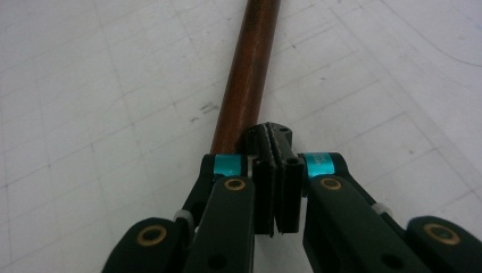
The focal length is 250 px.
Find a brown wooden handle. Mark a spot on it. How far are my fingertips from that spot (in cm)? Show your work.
Where the fingertips would meet: pixel (260, 150), depth ≈ 11.2 cm
Brown wooden handle: pixel (243, 93), depth ≈ 9.4 cm
Ahead = object depth - fingertip depth = 9.4 - 11.2 = -1.8 cm
Right of the fingertips ≈ -0.8 cm
Down from the fingertips ≈ -2.3 cm
Straight-line distance = √(ahead² + right² + down²) = √((-1.8)² + (-0.8)² + (-2.3)²) = 3.0 cm
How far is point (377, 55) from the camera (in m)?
0.119
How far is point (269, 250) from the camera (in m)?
0.098
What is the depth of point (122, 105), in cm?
13.1
